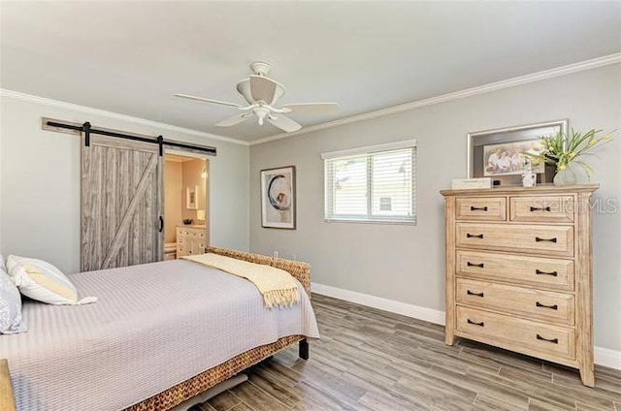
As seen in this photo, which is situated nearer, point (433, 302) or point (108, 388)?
point (108, 388)

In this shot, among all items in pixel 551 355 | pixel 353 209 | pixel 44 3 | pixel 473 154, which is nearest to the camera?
pixel 44 3

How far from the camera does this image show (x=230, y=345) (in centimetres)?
198

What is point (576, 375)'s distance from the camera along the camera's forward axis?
2.26 m

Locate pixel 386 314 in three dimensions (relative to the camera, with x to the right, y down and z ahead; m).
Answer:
(0.91, 1.30, 3.54)

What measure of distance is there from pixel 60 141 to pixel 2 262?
6.28ft

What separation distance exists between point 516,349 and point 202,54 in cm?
344

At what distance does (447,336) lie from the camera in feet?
9.05

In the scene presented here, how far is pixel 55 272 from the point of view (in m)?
2.14

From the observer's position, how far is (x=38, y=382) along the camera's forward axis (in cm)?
129

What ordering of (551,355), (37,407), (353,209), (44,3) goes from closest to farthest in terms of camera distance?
(37,407)
(44,3)
(551,355)
(353,209)

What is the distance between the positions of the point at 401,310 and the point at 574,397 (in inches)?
66.2

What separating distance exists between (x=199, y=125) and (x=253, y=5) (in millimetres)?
2942

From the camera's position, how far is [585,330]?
2.12 metres

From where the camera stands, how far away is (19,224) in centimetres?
320

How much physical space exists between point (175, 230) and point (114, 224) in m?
3.11

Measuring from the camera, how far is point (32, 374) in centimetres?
128

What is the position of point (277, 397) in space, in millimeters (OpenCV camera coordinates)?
(-224, 1326, 2043)

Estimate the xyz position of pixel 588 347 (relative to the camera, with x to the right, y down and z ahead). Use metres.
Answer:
(1.98, 1.01, 2.12)

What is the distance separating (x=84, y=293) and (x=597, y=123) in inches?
166

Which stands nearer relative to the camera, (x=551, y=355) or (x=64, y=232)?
(x=551, y=355)

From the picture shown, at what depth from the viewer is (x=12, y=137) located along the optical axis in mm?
3168

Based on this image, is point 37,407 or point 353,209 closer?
point 37,407
